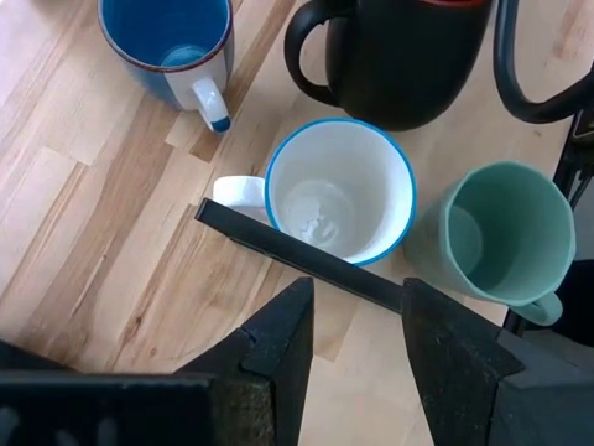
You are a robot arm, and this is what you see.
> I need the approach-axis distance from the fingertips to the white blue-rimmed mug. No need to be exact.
9 inches
